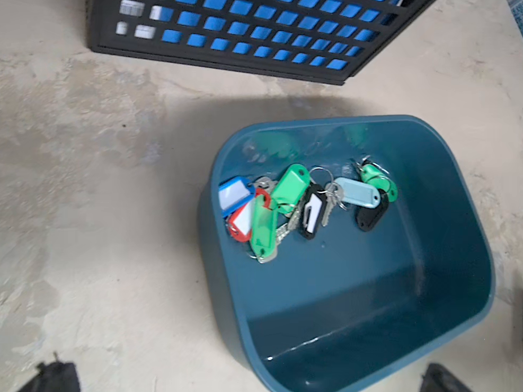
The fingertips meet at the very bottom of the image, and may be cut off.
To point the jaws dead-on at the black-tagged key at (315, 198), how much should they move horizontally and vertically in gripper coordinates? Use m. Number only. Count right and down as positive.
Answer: 0.058, 0.066
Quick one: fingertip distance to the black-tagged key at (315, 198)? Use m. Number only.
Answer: 0.226
